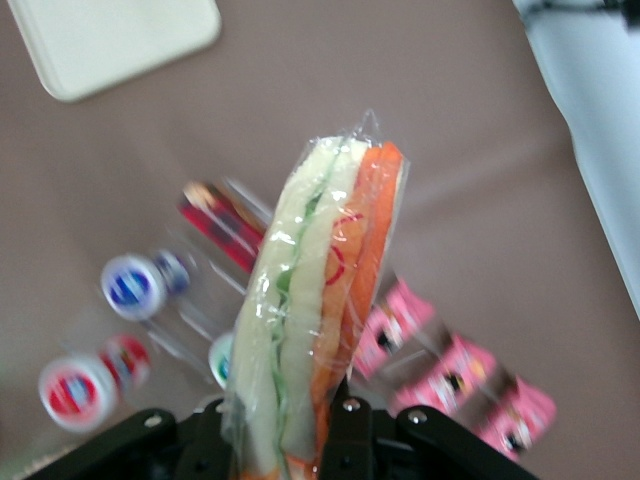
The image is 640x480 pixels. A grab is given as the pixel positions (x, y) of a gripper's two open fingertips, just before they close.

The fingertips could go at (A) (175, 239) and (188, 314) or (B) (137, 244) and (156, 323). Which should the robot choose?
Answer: B

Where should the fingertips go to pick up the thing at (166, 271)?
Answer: [[133, 250], [159, 318]]

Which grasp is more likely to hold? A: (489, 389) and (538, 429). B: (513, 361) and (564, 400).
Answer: A

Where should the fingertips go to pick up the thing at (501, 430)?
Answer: [[480, 398], [509, 455]]

